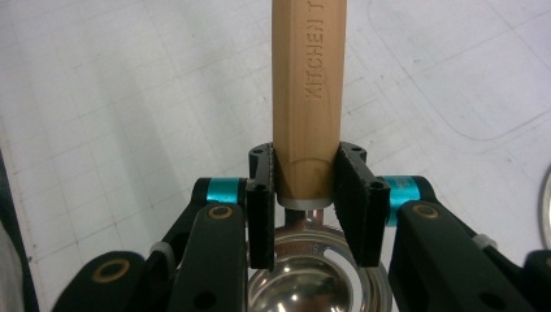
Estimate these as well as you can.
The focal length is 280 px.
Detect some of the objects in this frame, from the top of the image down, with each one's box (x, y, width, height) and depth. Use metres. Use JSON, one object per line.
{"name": "round metal object", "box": [541, 170, 10, 80], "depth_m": 0.180}
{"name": "round metal object", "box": [208, 205, 25, 15], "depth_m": 0.066}
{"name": "round metal object", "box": [413, 205, 26, 13], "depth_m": 0.071}
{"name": "round metal object", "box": [92, 259, 38, 24], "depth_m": 0.053}

